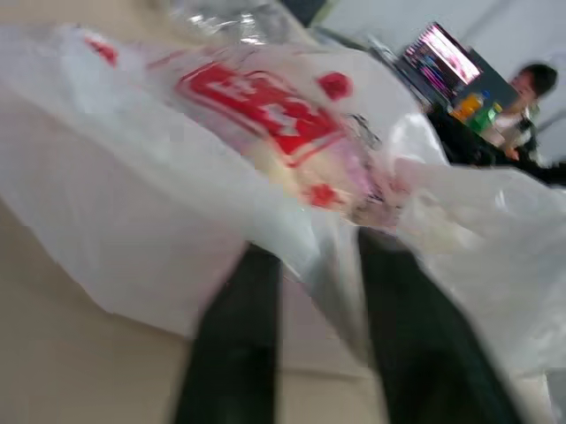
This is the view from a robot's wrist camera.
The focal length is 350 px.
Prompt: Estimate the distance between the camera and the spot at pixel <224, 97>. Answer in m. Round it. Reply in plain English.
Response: The spot at pixel <224, 97> sits about 0.19 meters away.

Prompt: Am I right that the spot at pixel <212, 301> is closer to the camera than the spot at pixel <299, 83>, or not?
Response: yes

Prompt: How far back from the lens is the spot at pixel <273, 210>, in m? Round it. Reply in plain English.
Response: Around 0.08 meters.

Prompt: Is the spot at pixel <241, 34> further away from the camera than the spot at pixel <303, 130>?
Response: yes

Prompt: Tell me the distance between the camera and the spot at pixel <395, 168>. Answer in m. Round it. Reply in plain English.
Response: It's about 0.21 meters away.

